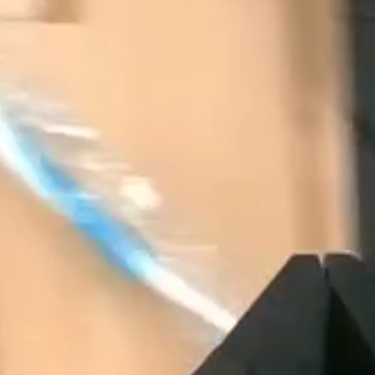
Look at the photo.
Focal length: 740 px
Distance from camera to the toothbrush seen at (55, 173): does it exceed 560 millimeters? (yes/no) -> No.
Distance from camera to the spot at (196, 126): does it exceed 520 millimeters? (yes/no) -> No.
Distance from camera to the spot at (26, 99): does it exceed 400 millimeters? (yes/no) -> No.
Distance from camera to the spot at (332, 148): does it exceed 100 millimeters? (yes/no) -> Yes.
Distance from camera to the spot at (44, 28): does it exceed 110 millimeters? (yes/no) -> Yes.
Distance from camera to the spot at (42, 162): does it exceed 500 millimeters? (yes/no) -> No.
